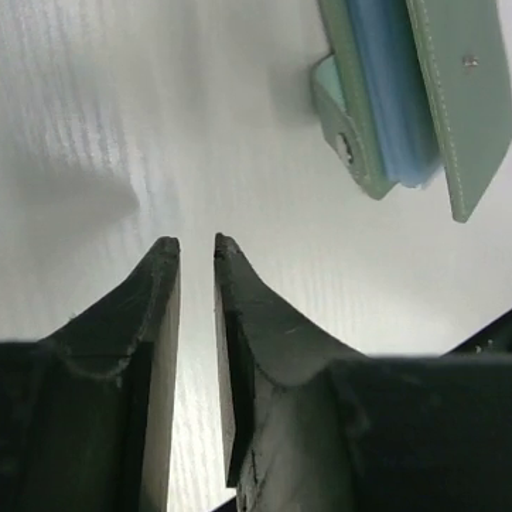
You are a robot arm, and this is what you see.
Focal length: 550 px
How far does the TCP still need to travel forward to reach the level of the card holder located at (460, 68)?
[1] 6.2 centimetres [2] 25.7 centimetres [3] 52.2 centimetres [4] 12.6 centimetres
[1] 6.2 centimetres
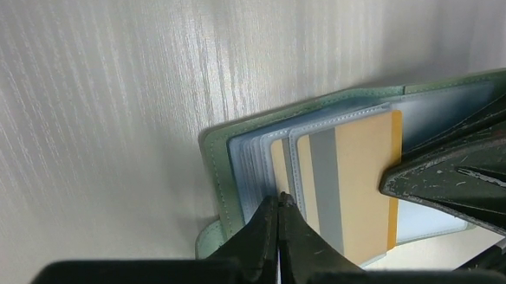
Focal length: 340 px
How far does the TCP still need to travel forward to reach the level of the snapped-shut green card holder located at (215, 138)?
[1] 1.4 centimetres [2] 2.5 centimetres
[1] 1.4 centimetres
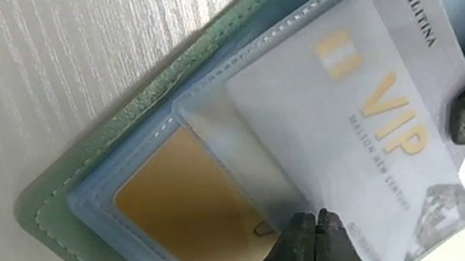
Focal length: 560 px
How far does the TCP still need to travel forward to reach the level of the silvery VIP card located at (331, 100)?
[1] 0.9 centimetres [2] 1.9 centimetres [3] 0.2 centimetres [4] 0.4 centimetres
[2] 1.9 centimetres
